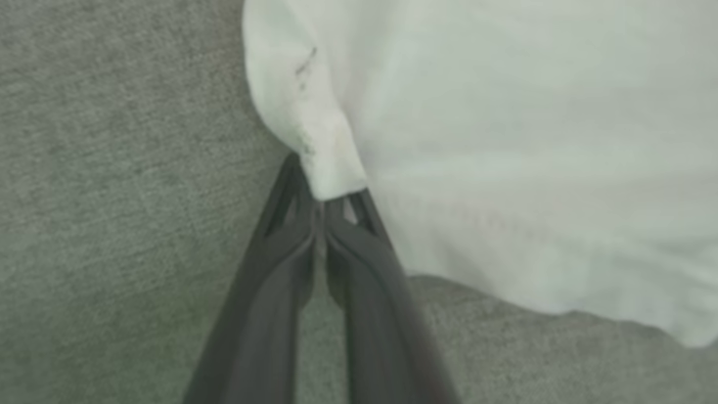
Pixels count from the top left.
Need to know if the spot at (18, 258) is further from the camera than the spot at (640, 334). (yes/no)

No.

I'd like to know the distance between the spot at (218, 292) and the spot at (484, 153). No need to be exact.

6 centimetres.

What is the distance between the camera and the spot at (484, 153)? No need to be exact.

10 centimetres.

